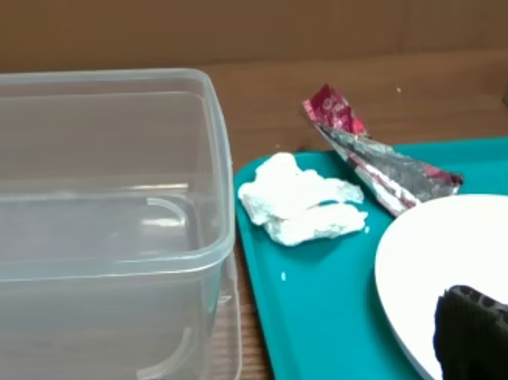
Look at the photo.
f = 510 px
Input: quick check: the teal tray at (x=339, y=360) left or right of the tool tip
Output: That's right.
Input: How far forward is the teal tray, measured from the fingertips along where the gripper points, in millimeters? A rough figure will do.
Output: 115 mm from the fingertips.
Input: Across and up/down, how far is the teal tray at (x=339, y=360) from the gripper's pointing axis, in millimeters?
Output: It's 76 mm to the right and 158 mm down in the gripper's frame.
